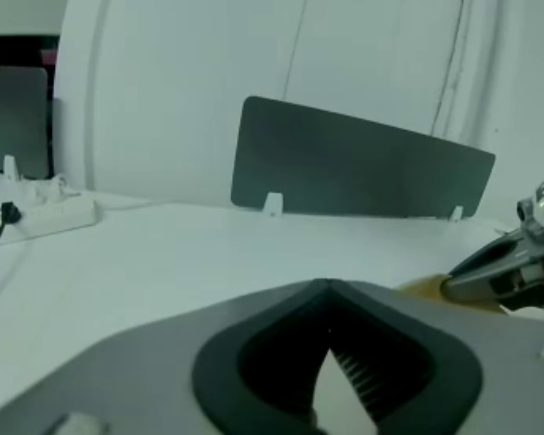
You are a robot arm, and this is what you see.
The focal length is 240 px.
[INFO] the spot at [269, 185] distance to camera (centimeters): 51.7
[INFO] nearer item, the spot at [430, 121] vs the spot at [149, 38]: spot at [149, 38]
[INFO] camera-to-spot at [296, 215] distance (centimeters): 57.1
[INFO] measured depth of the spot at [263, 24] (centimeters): 44.6
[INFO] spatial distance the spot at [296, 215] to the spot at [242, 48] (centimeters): 41.7
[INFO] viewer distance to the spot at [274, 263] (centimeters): 41.2
